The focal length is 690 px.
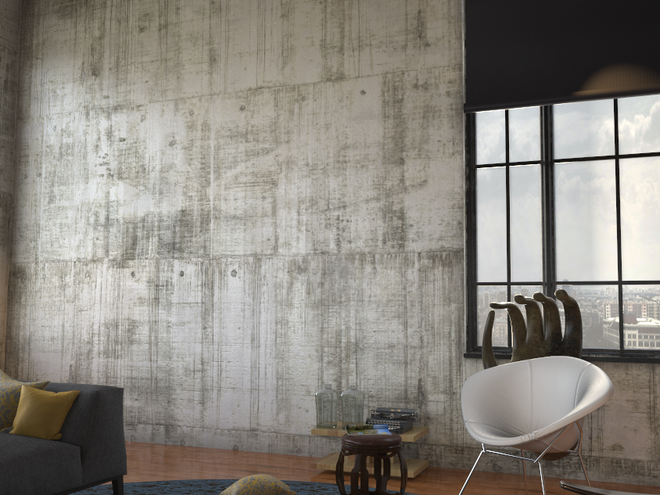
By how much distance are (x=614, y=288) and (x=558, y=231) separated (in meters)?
0.64

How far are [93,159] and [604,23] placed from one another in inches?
208

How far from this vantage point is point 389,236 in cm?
623

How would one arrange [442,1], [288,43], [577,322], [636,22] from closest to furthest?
[577,322]
[636,22]
[442,1]
[288,43]

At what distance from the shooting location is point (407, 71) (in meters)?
6.31

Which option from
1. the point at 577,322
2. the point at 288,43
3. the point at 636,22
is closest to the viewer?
the point at 577,322

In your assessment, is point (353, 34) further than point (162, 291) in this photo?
No

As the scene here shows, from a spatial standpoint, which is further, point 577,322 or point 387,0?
point 387,0

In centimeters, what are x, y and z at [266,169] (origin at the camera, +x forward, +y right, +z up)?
(678, -62, 76)

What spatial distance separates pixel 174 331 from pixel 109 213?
151 cm

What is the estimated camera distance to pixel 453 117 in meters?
6.10

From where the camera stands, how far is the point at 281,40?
22.5ft

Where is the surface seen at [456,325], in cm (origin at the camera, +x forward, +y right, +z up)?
(592, 109, -67)

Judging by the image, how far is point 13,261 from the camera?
7.93 m

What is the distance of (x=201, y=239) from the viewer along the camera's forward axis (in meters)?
7.00

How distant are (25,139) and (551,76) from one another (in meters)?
5.78

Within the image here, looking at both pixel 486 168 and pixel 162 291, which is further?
pixel 162 291

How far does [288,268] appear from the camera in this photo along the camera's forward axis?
21.6 ft

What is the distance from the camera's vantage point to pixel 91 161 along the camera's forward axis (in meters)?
7.63

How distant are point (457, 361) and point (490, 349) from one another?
681 millimetres

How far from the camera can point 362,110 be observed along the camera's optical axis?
254 inches

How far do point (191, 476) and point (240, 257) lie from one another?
215 centimetres

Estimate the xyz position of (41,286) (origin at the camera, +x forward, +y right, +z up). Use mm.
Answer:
(7737, -3176, -432)
